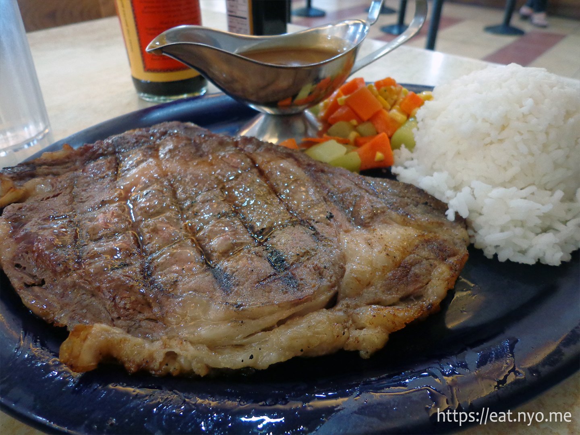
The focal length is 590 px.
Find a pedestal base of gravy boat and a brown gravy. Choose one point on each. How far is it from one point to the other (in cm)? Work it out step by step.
Pedestal base of gravy boat: at (281, 127), depth ≈ 34.3 cm
Brown gravy: at (292, 55), depth ≈ 34.4 cm
Offset across the image ≈ 4.2 cm
Depth offset = 34.4 - 34.3 = 0.1 cm
Distance = √(offset across the image² + depth offset²) = √(4.2² + 0.1²) = 4.2 cm
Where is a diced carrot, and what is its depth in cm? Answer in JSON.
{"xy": [363, 103], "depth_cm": 34.3}
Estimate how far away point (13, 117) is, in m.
0.33
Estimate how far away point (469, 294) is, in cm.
25.0
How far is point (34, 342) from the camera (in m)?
0.22
